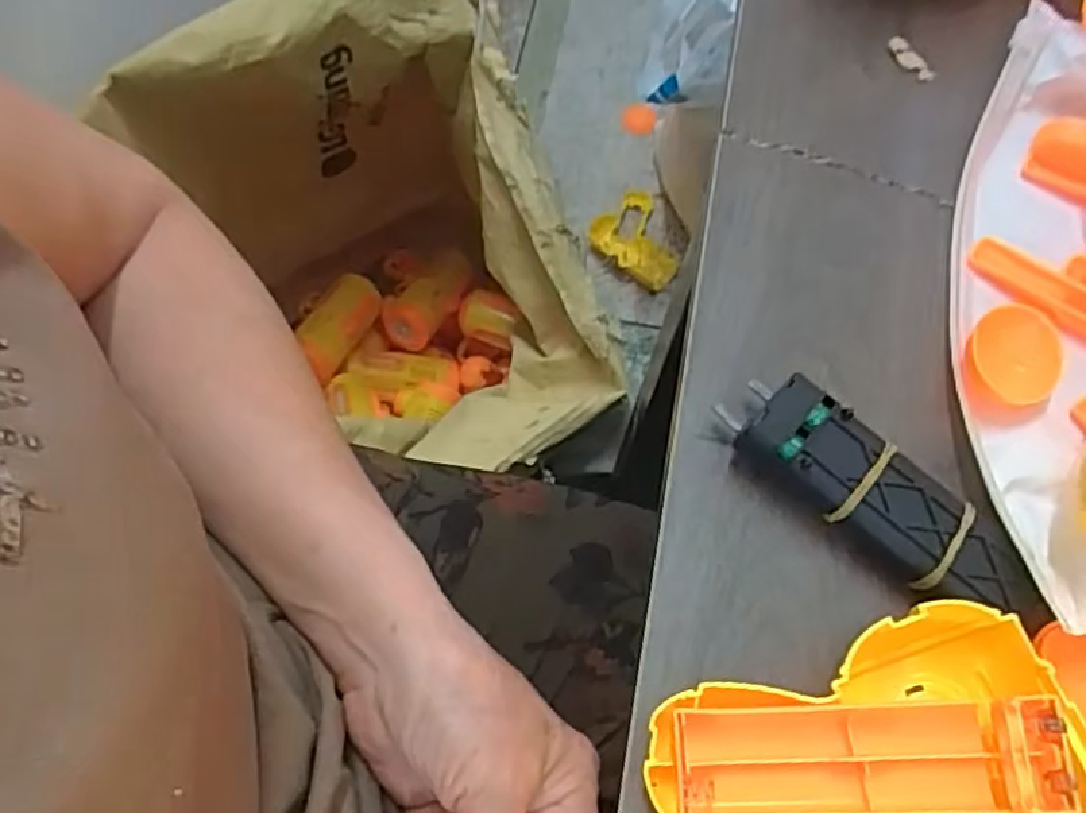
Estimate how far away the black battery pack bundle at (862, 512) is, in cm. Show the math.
Edges: (744, 402), (1038, 628)
Physical size: about 12.8 cm
Apparent size = sqrt((1038 - 744)^2 + (628 - 402)^2) = 371 px
Focal length: about 830 px
Depth = focal length * physical size / apparent size = 830 * 12.8 / 371 = 28.6 cm
